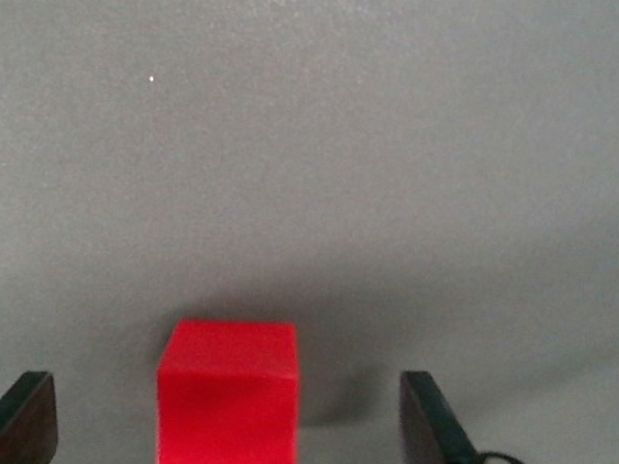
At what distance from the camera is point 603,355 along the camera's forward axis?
18.6cm

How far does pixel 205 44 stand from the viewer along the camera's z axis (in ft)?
0.531

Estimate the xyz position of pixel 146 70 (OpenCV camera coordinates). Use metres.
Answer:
(-0.047, -0.046, 0.162)

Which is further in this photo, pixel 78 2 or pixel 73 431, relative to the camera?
pixel 73 431

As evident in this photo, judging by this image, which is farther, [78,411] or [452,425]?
[78,411]

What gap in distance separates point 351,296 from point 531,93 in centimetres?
7.8

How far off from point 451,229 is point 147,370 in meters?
0.100

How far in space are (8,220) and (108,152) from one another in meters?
0.036

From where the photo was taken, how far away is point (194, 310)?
0.573ft

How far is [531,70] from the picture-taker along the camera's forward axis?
17.0 cm

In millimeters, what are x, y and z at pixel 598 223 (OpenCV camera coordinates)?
(84, -3, 179)

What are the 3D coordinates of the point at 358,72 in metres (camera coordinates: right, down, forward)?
(0.014, -0.046, 0.167)

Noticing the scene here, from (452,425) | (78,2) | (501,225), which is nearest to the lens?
(452,425)

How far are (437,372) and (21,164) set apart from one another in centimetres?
13.8

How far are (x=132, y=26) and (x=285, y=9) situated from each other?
0.144 ft

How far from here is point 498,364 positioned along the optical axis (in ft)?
0.605

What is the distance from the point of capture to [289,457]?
145mm

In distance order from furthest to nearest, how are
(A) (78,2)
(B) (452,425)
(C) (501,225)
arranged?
(C) (501,225) > (A) (78,2) > (B) (452,425)

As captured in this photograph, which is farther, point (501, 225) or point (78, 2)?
point (501, 225)

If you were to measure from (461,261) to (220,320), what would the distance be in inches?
2.88

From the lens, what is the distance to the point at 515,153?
0.174 metres

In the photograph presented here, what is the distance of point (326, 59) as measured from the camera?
0.165 m

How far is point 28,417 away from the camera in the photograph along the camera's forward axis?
13.2 cm
